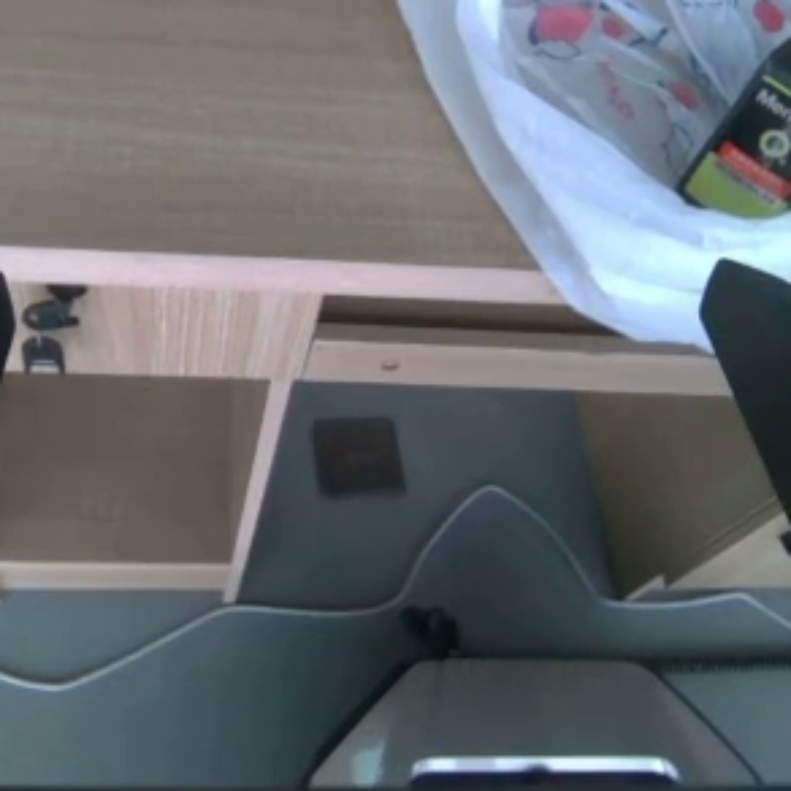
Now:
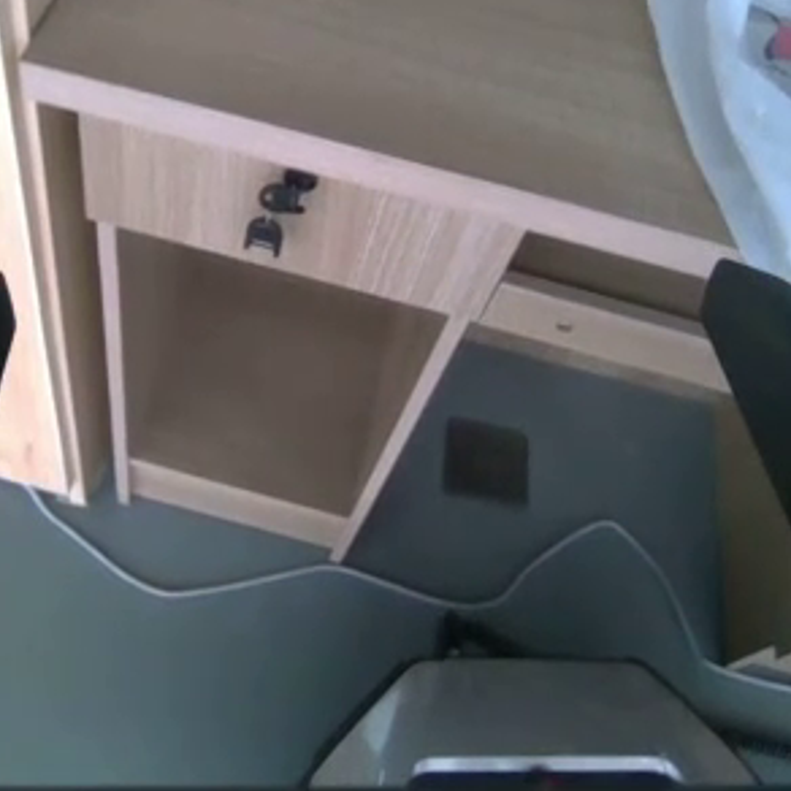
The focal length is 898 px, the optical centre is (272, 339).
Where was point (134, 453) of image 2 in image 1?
out of view
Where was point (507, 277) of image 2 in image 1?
[319, 333]
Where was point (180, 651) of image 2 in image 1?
[86, 745]
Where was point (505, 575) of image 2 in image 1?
[399, 569]
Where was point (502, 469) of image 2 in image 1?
[374, 460]
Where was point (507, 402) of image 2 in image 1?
[365, 389]
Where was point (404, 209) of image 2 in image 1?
[189, 295]
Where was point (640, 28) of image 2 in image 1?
[399, 35]
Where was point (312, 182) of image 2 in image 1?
[81, 289]
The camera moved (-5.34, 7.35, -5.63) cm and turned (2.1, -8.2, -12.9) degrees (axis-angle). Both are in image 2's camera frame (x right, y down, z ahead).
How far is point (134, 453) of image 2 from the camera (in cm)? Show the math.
Same point in image 1: out of view, so can't triangulate
Estimated depth ≈ 102.0 cm
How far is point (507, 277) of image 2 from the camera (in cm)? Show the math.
Same point in image 1: (319, 333)
Lens distortion: small
Without the rotation = (319, 333) rotated by (-2.1, 8.2, 12.9) degrees = (445, 391)
Parallax in y = 391 − 277 = 114 px
Pixels from centre = 391 − 339 = 52 px
Depth = (focal length × move down − pixels from centre × move ahead) / parallax = (898 × 7.35 − 52 × (-5.63)) / 114 = (6600.3 − (-292.76)) / 114 = 6893.06 / 114 = 60.5 cm
